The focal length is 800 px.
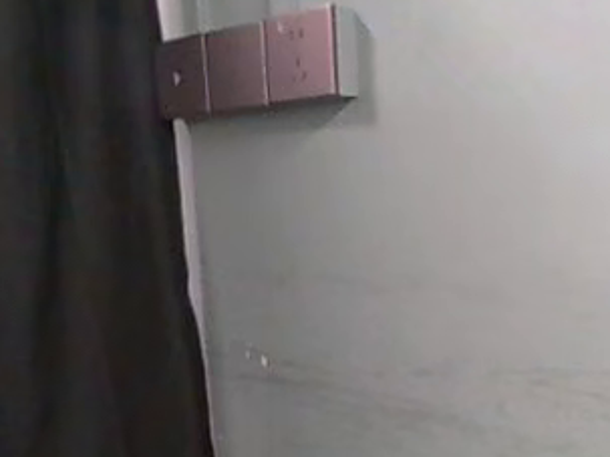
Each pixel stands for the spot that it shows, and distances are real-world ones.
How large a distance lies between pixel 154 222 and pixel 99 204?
0.224 ft

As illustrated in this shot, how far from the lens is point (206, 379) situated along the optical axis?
103.1 centimetres

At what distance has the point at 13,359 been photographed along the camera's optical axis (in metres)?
0.934

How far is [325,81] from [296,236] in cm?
18.5

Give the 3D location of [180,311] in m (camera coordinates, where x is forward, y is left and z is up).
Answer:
(0.988, 0.157, -0.104)

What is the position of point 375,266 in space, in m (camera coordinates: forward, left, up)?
(0.849, -0.075, -0.042)

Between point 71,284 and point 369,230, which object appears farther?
point 71,284

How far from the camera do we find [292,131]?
0.901m

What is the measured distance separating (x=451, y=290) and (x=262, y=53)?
32.0 cm

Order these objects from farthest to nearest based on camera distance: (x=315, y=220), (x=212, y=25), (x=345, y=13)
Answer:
1. (x=212, y=25)
2. (x=315, y=220)
3. (x=345, y=13)

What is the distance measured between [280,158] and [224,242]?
0.141 metres

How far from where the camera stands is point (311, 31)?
82.4cm

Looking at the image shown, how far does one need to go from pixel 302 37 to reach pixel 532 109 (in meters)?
0.245

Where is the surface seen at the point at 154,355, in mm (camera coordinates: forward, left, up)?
(985, 190, -160)

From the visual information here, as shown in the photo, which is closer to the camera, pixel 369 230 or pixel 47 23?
pixel 369 230

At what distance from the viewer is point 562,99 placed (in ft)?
2.329

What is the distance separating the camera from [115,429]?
39.06 inches

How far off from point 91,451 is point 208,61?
1.649 ft

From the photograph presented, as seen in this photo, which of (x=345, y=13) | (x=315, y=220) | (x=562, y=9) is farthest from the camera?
(x=315, y=220)

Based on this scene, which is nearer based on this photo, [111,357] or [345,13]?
[345,13]

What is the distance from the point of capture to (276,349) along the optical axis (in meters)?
0.950

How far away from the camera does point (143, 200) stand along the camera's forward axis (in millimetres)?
979

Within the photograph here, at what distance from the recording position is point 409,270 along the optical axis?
0.824 metres
